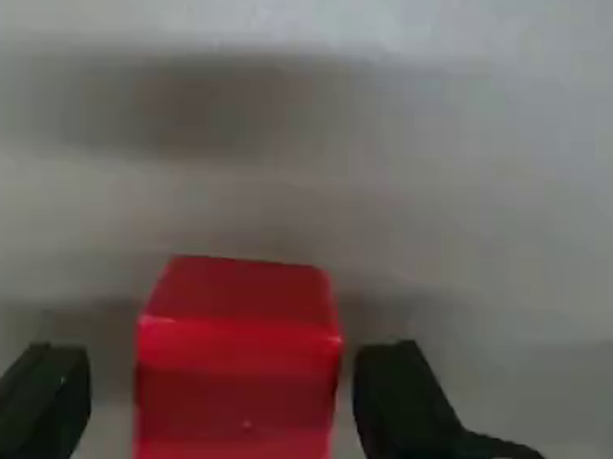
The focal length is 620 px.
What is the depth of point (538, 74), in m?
0.18
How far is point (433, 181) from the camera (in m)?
0.18
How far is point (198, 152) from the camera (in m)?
0.18
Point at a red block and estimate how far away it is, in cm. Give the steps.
Location: (240, 343)
Endpoints: (137, 372), (334, 389)
Size in pixels = √((334 − 137)² + (389 − 372)²) = 198 px
Real size ≈ 4.6 cm
Depth = focal length × real size ÷ size in pixels = 620 × 4.6 ÷ 198 = 14.4 cm
